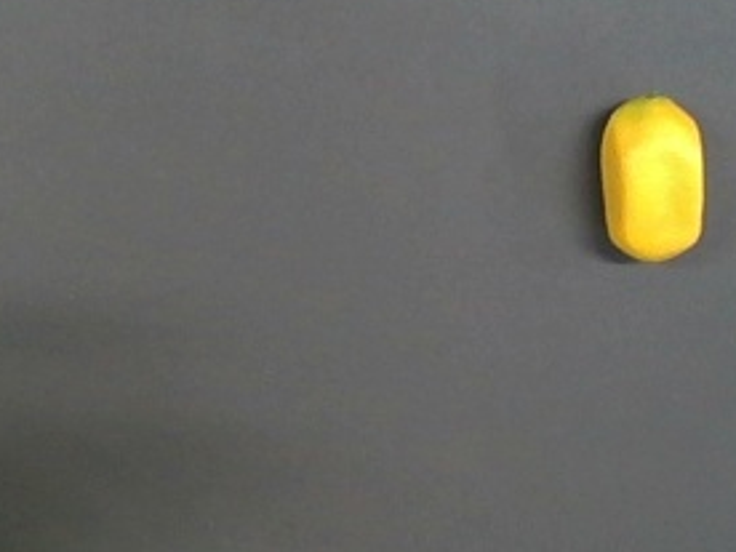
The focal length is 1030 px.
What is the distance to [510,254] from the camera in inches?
21.88

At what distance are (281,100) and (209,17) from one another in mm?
55

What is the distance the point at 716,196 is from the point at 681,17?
0.094 metres

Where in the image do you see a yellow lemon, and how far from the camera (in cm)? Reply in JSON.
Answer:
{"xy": [649, 177], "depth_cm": 50.4}

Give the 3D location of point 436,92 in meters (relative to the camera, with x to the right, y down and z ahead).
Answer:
(0.034, -0.094, 0.533)

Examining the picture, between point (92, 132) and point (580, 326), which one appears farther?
point (580, 326)

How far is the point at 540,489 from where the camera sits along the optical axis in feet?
1.939

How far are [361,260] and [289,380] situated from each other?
0.259 ft

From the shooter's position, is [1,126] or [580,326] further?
[580,326]

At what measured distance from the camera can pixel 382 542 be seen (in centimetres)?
59.6

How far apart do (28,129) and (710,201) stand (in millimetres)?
359

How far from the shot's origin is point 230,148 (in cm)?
53.6

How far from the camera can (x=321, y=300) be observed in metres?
0.558

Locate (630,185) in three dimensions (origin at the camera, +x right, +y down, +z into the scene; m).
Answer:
(0.126, -0.044, 0.508)

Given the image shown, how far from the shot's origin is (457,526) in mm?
595

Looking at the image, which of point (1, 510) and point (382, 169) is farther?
point (1, 510)

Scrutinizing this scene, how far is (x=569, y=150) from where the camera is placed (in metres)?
0.543

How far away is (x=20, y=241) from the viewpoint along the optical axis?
1.783ft
